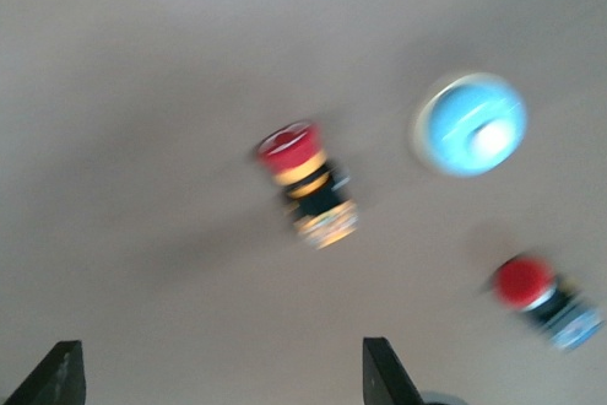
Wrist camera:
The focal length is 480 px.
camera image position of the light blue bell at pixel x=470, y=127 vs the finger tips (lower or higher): higher
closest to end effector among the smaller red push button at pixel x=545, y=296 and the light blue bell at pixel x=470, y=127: the light blue bell
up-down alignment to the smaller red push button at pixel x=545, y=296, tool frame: down: 4.6 cm
